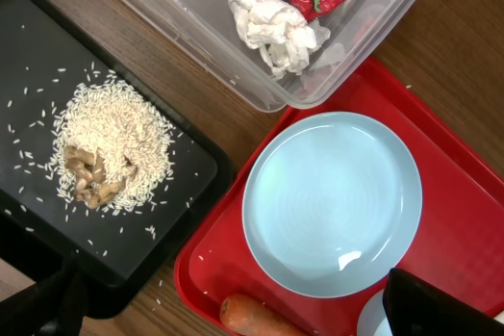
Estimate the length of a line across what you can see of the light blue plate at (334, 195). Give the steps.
Physical span ≈ 18.6 cm
Edge pixels: (265, 271), (398, 138)
Span in the image = √((398 − 265)² + (271 − 138)²) = 188 px
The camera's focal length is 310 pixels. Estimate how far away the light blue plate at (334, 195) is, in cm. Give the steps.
Depth = focal length × physical span / span in the image = 310 × 18.6 / 188 = 30.7 cm
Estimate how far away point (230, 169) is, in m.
0.308
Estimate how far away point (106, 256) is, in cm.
30.4
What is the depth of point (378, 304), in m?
0.327
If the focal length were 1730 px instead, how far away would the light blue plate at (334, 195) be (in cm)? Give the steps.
Depth = focal length × physical span / span in the image = 1730 × 18.6 / 188 = 171.2 cm
